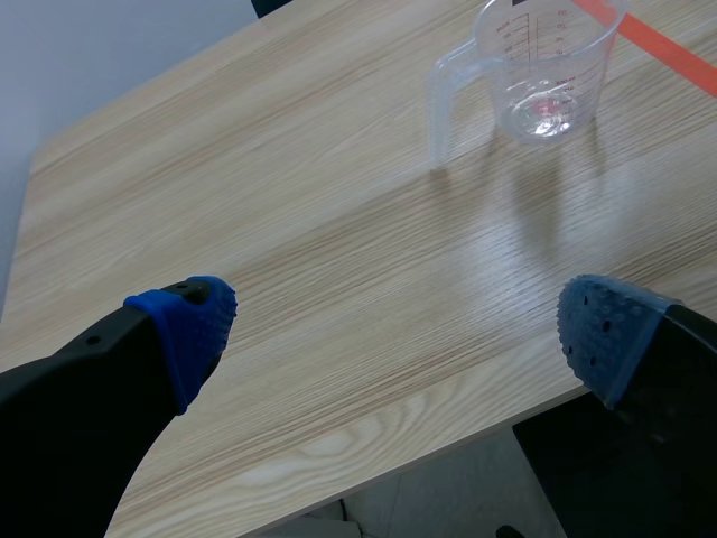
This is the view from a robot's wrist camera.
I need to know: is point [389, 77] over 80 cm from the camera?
no

